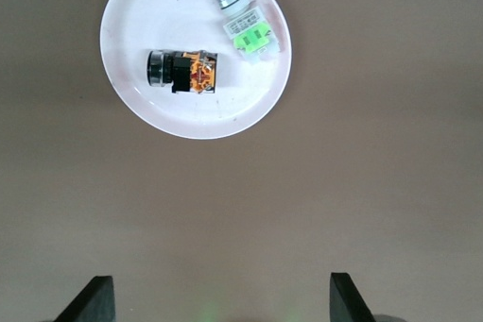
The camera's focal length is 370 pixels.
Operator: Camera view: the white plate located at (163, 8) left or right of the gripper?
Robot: I'd say left.
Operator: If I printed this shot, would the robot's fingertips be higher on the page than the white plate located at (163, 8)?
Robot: No.
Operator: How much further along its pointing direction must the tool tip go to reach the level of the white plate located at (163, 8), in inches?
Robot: Looks like 8.0 in.
